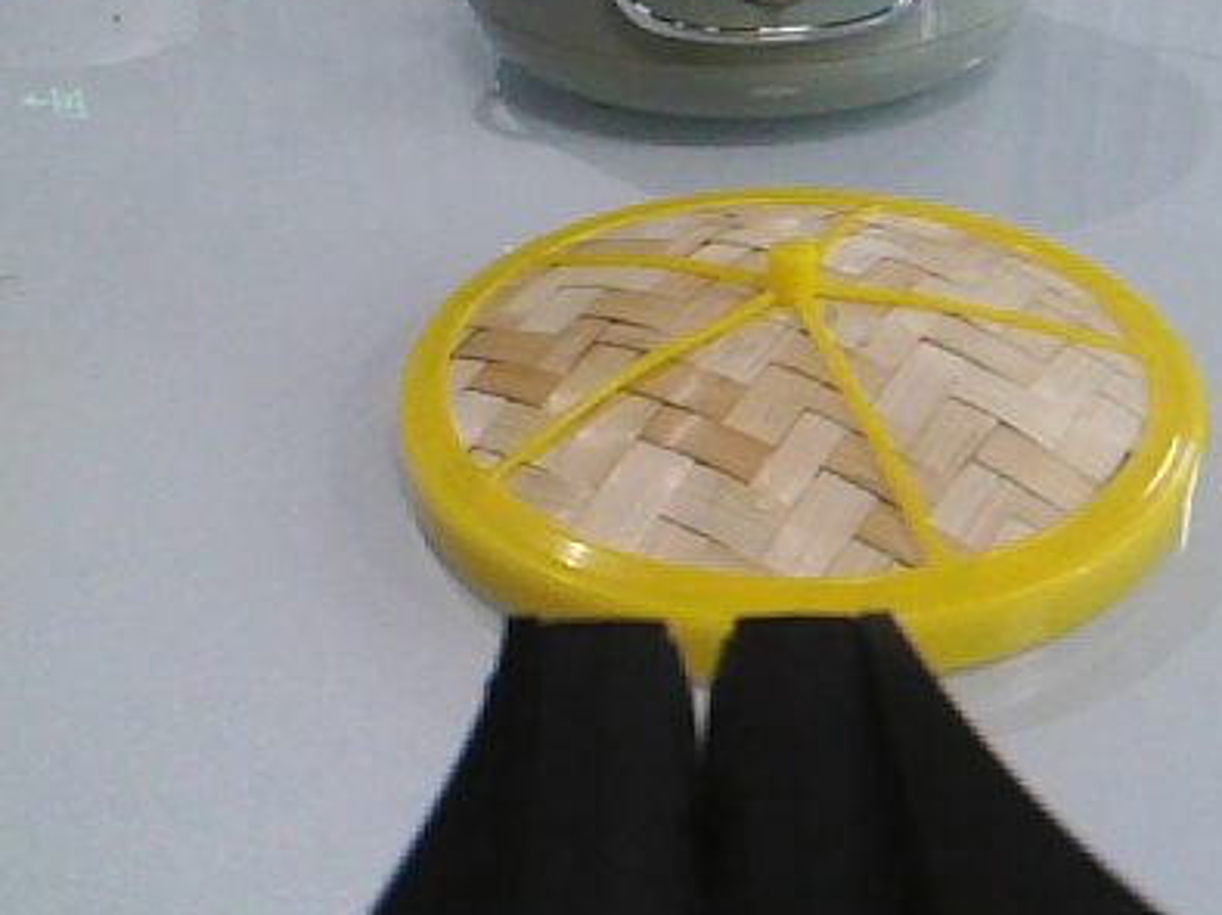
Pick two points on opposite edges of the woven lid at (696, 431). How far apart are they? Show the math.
Actual span ≈ 21.0 cm
Edges: (404, 439), (1201, 419)
Span in the image = √((1201 - 404)² + (439 - 419)²) = 797 px
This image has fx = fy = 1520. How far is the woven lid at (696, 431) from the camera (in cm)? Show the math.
Distance from the camera = focal length × actual span / span in the image = 1520 × 21.0 / 797 = 40.1 cm
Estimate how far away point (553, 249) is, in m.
0.492
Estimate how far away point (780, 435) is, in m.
0.380
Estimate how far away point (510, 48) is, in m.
0.626
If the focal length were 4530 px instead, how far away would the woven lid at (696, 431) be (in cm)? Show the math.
Distance from the camera = focal length × actual span / span in the image = 4530 × 21.0 / 797 = 119.4 cm
